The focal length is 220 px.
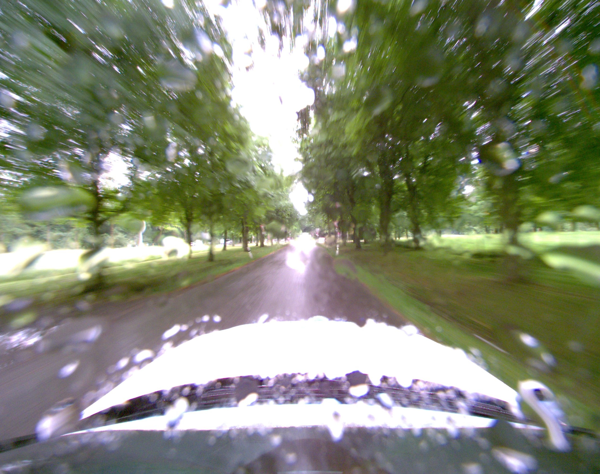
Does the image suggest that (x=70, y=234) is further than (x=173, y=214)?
Yes

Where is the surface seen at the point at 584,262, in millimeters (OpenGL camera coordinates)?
(11555, -1088, -9263)

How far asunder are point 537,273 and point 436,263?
375cm

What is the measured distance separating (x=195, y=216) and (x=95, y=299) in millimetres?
19231

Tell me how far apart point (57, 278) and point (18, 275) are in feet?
12.6

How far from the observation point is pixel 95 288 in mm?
6991

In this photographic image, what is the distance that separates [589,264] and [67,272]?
94.1 feet

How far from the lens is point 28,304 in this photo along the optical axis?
6.17 meters

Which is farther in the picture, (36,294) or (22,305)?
(36,294)

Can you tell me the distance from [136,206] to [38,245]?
8671 centimetres

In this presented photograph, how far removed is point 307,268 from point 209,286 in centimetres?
456

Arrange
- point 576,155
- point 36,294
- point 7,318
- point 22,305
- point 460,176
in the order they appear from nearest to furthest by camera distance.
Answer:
1. point 7,318
2. point 22,305
3. point 36,294
4. point 576,155
5. point 460,176

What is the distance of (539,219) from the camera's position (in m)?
13.0

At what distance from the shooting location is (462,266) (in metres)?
10.6

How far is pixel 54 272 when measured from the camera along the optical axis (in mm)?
14991

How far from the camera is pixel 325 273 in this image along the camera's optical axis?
9501 mm

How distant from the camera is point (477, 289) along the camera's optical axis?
20.8 ft

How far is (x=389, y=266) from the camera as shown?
1192 centimetres

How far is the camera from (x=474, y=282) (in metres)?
7.02

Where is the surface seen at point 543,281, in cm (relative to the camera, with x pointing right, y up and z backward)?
(713, -134, -668)

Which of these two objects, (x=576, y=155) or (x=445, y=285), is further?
(x=576, y=155)

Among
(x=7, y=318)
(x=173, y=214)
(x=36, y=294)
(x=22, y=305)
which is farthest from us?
(x=173, y=214)

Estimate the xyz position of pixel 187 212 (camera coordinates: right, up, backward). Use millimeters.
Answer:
(-11587, 2262, -22213)
